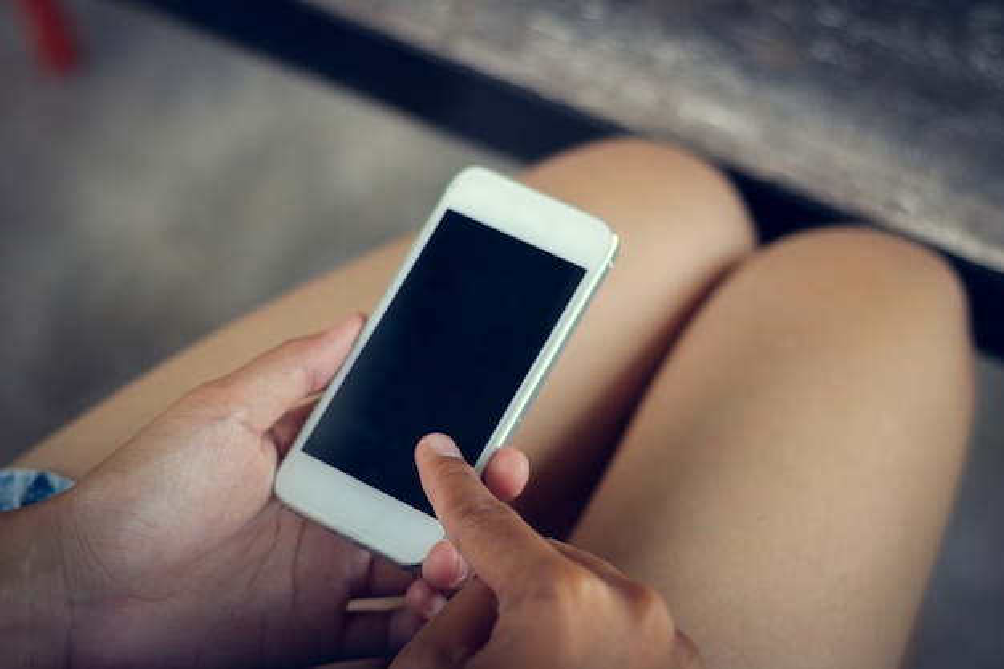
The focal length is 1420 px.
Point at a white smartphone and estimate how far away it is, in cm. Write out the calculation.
Position in the image: (446, 356)
Endpoints: (327, 527), (552, 199)
Size in the image = √((552 − 327)² + (527 − 199)²) = 398 px
Actual size ≈ 12.0 cm
Distance = focal length × actual size ÷ size in the image = 1420 × 12.0 ÷ 398 = 42.8 cm
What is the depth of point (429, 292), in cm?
43.8
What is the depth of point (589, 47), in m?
0.60
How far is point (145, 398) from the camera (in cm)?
44.1
